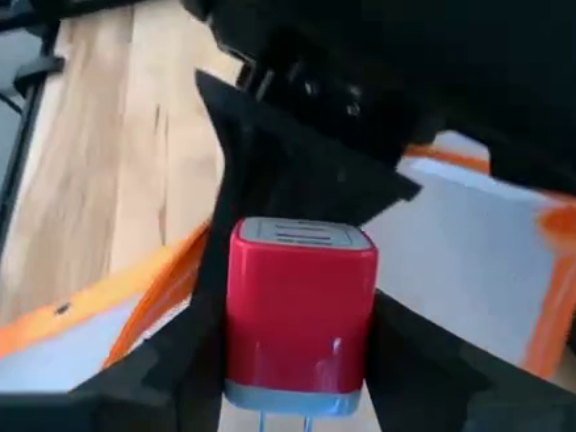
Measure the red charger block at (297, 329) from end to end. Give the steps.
Physical size ≈ 4.1 cm
Opposite edges: (291, 413), (306, 221)
Size in pixels = √((306 − 291)² + (413 − 221)²) = 193 px
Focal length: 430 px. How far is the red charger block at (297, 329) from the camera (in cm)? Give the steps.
Depth = focal length × physical size / size in pixels = 430 × 4.1 / 193 = 9.1 cm
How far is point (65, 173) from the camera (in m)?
0.388
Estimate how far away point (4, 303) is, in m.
0.325
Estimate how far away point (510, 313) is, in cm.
25.9
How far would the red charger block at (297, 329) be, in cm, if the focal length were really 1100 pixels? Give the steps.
Depth = focal length × physical size / size in pixels = 1100 × 4.1 / 193 = 23.4 cm
